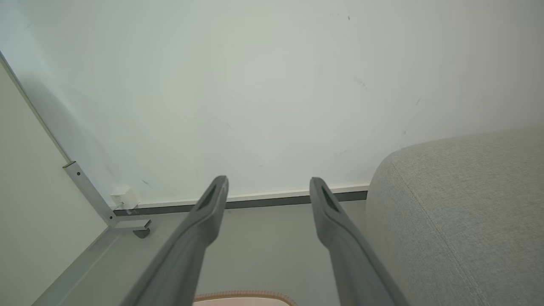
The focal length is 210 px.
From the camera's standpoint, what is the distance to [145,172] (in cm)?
89.9

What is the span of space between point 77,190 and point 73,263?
0.268 metres

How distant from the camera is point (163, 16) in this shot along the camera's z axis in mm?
574

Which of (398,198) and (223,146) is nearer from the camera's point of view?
(398,198)

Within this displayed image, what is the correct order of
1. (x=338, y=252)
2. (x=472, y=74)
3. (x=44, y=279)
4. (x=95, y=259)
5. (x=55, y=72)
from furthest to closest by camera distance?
(x=95, y=259), (x=55, y=72), (x=44, y=279), (x=472, y=74), (x=338, y=252)

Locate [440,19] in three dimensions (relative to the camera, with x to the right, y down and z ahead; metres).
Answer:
(0.417, -0.367, 0.480)

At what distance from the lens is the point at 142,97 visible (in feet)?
2.348

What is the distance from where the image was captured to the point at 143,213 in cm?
101.3

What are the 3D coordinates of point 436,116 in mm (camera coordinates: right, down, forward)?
(491, -158, 601)

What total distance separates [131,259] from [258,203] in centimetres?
54.1

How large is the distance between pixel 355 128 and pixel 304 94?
0.640 ft

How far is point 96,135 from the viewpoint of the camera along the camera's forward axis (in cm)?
83.3

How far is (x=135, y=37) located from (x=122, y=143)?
417mm

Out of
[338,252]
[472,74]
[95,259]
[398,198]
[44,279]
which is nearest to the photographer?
[338,252]

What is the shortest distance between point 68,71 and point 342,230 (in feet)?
3.411

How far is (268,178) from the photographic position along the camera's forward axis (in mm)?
813

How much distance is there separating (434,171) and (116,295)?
94.6 centimetres

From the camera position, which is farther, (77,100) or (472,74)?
(77,100)

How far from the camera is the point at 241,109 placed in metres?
0.685

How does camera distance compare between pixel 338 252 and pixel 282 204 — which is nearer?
pixel 338 252

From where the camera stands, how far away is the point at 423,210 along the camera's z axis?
0.976 ft

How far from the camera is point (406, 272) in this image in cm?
28.9

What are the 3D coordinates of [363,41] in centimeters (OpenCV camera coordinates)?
(24.3, -33.5, 53.5)
